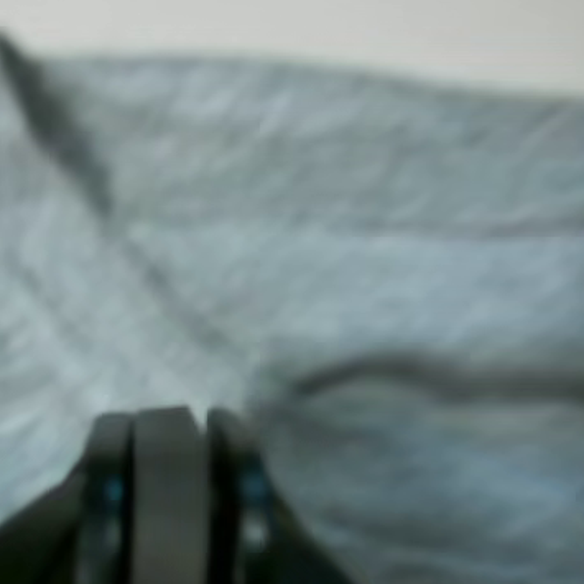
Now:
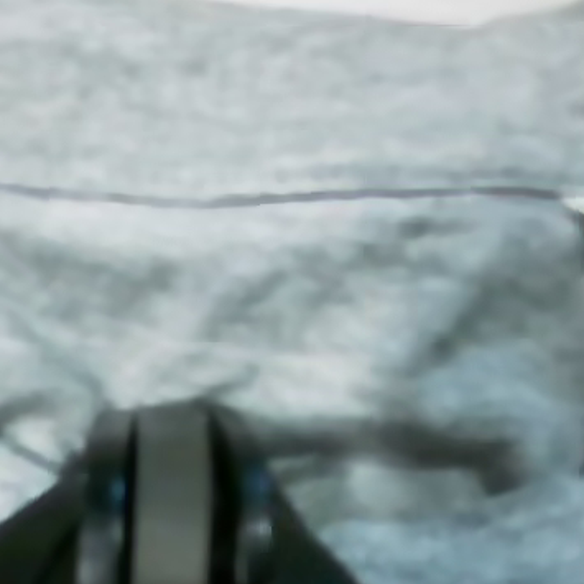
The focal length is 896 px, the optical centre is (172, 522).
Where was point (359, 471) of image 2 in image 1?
hidden
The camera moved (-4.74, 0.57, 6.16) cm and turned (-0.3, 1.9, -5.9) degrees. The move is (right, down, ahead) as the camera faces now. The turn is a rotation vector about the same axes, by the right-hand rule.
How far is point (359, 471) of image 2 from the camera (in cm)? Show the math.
Match in image 1: hidden, so can't triangulate
Depth ≈ 13.4 cm
